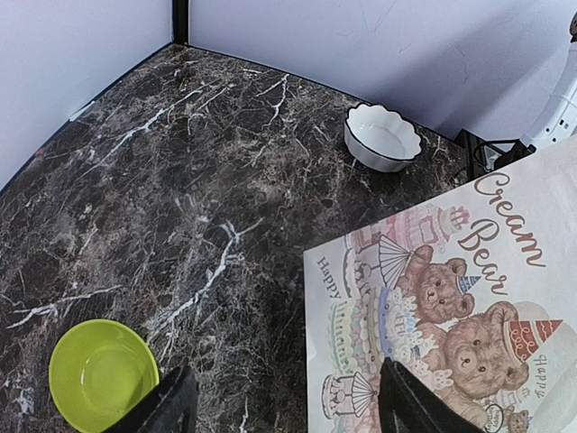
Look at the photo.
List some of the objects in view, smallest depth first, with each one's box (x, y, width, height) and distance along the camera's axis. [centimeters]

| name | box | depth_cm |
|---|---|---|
| white bear print cloth | [304, 138, 273, 295] | 17.2 |
| green bowl | [49, 319, 111, 114] | 25.0 |
| white bowl | [344, 104, 77, 68] | 50.2 |

